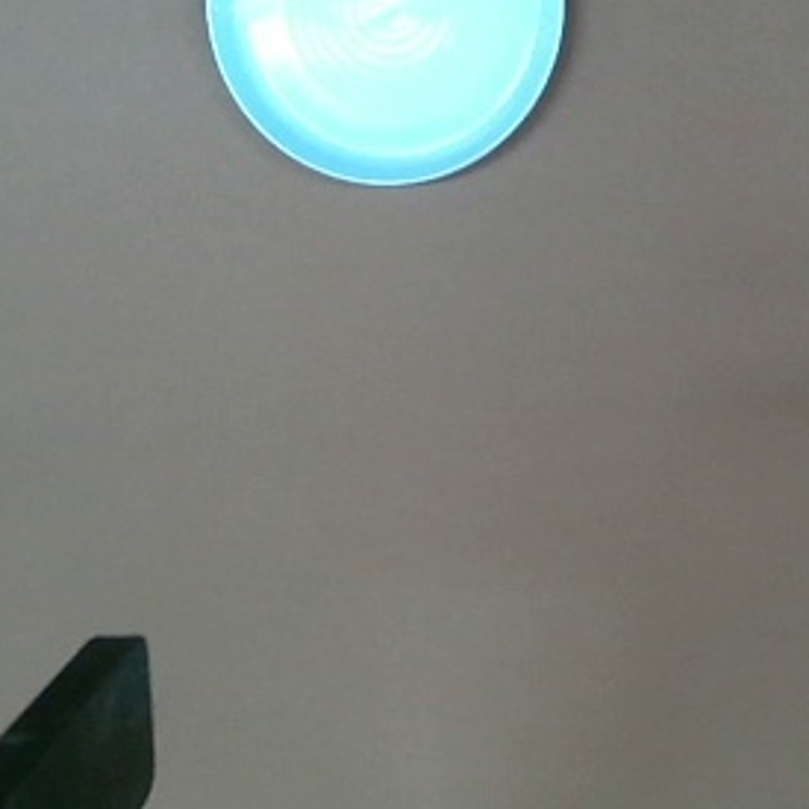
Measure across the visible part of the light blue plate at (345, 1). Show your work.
Actual size: about 18.4 cm
Endpoints: (207, 1), (563, 1)
Size in pixels = 563 - 207 = 356 px
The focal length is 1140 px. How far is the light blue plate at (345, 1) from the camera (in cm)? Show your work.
Depth = focal length * actual size / size in pixels = 1140 * 18.4 / 356 = 58.9 cm
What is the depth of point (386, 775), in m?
0.66
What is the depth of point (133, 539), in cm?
65.0
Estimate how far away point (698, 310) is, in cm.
61.6
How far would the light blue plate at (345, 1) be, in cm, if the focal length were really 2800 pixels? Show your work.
Depth = focal length * actual size / size in pixels = 2800 * 18.4 / 356 = 144.7 cm
